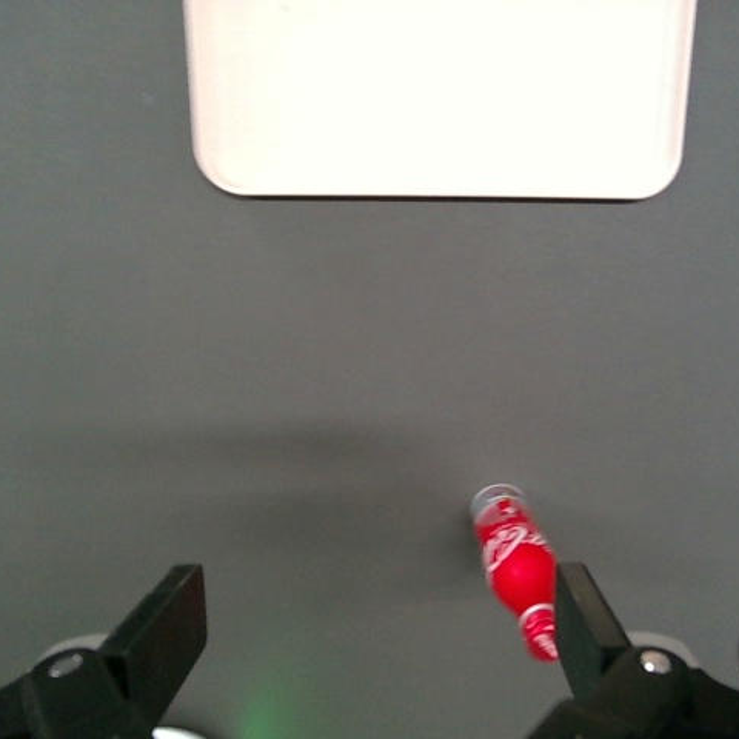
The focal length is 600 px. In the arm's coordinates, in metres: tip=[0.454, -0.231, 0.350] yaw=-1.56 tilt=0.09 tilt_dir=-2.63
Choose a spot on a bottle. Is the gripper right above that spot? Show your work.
Bottle: pixel (514, 565)
Going straight down, the gripper lands at: (381, 348)
Error right in the picture: about 0.091 m
Error up in the picture: about -0.140 m
Picture right, in the arm's axes = (cos(yaw), sin(yaw)) = (cos(-1.56), sin(-1.56)) = (0.011, -1.000)
Picture up, in the arm's axes = (-sin(yaw), cos(yaw)) = (1.000, 0.011)
Move = error right * picture right + error up * picture up = 0.091 * (0.011, -1.000) + (-0.140) * (1.000, 0.011) = (-0.139, -0.093) m
New position = tip + move = (0.454, -0.231) + (-0.139, -0.093) = (0.315, -0.324) m
Distance to move = sqrt((-0.139)^2 + (-0.093)^2) = 0.167 m
Lined up (within 0.02 m)? 0.167 >= 0.02, so no
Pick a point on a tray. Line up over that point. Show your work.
Tray: pixel (438, 96)
Going straight down, the gripper lands at: (381, 348)
Error right in the picture: about 0.048 m
Error up in the picture: about 0.195 m
Picture right, in the arm's axes = (cos(yaw), sin(yaw)) = (cos(-1.56), sin(-1.56)) = (0.011, -1.000)
Picture up, in the arm's axes = (-sin(yaw), cos(yaw)) = (1.000, 0.011)
Move = error right * picture right + error up * picture up = 0.048 * (0.011, -1.000) + 0.195 * (1.000, 0.011) = (0.196, -0.046) m
New position = tip + move = (0.454, -0.231) + (0.196, -0.046) = (0.650, -0.277) m
Distance to move = sqrt(0.196^2 + (-0.046)^2) = 0.201 m
Already lined up (within 0.02 m)? 0.201 >= 0.02, so no
